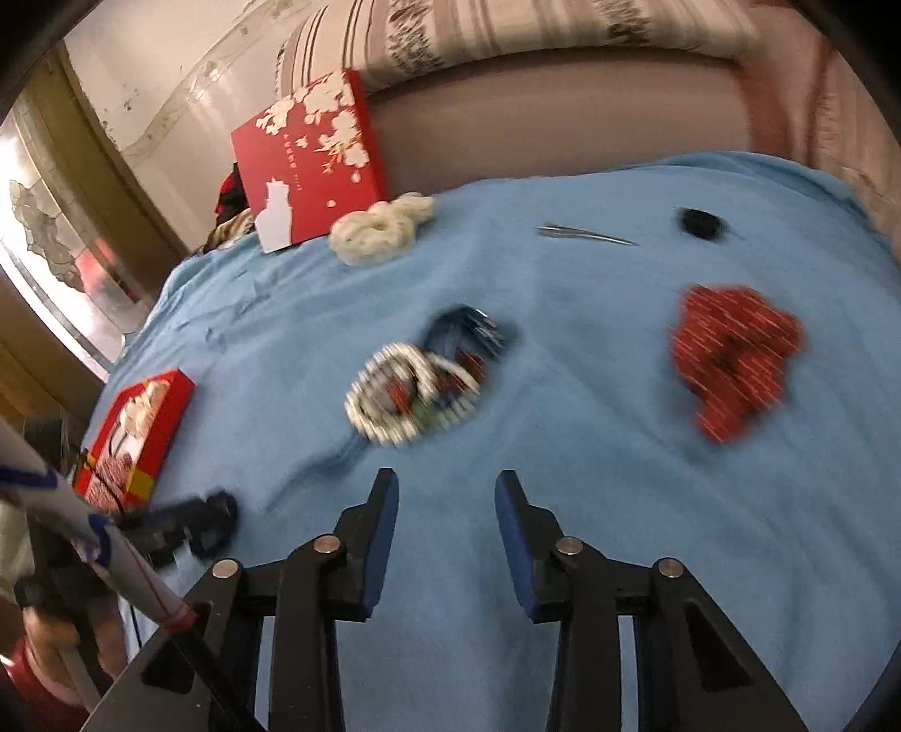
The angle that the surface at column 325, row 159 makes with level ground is 70°.
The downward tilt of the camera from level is 48°.
